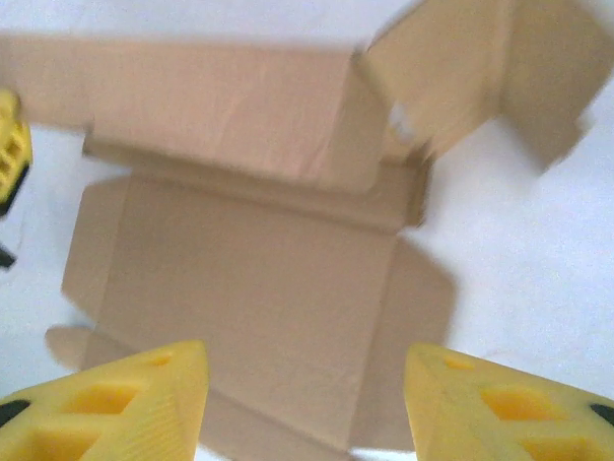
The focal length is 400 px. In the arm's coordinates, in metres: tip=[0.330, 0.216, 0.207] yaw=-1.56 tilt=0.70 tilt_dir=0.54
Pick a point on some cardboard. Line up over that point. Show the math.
Cardboard: pixel (305, 295)
Going straight down, the gripper lands at: (418, 300)
Error right in the picture ~ -0.083 m
Error up in the picture ~ 0.001 m
Picture right, in the arm's axes = (cos(yaw), sin(yaw)) = (cos(-1.56), sin(-1.56)) = (0.011, -1.000)
Picture up, in the arm's axes = (-sin(yaw), cos(yaw)) = (1.000, 0.011)
Move = error right * picture right + error up * picture up = -0.083 * (0.011, -1.000) + 0.001 * (1.000, 0.011) = (0.000, 0.083) m
Goal = tip + move = (0.330, 0.216) + (0.000, 0.083) = (0.330, 0.299) m
Length of the move = sqrt(0.000**2 + 0.083**2) = 0.083 m
Lined up before the move (within 0.02 m)? 0.083 >= 0.02, so no
